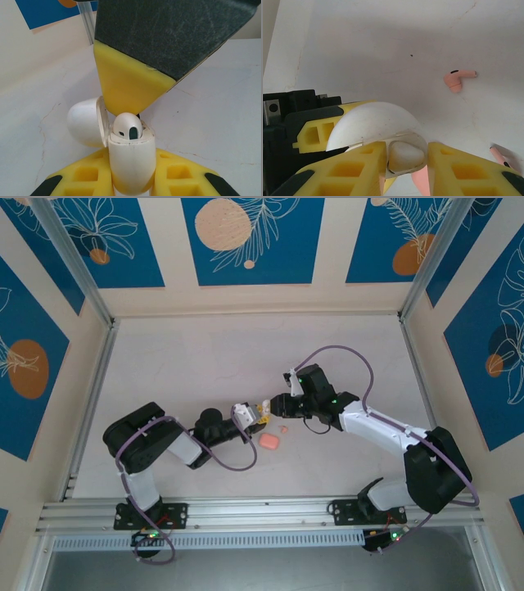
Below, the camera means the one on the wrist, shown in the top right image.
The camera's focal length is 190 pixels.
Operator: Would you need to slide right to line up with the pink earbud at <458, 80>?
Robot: yes
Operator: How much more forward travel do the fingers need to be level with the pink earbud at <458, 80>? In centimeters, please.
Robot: 10.2 centimeters
